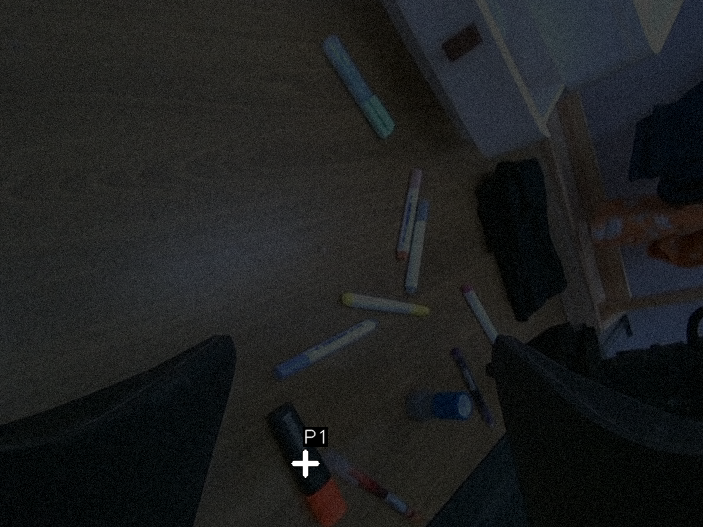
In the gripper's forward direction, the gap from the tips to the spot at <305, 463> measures 4.8cm.
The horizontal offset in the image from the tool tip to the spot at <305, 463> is 5.4cm left.
